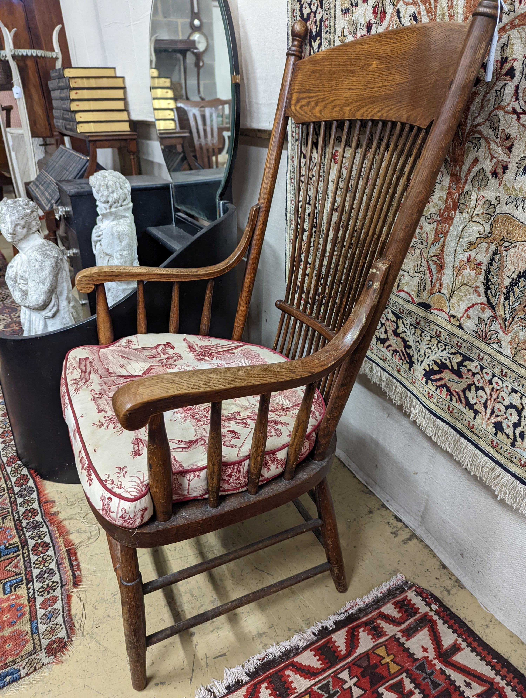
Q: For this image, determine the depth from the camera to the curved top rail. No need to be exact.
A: around 1018 mm
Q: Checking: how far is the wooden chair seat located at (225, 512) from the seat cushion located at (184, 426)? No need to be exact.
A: around 160 mm
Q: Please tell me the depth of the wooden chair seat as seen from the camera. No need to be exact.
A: around 942 mm
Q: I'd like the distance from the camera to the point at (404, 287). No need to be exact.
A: around 1236 mm
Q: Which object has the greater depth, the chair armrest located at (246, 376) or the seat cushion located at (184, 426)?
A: the seat cushion
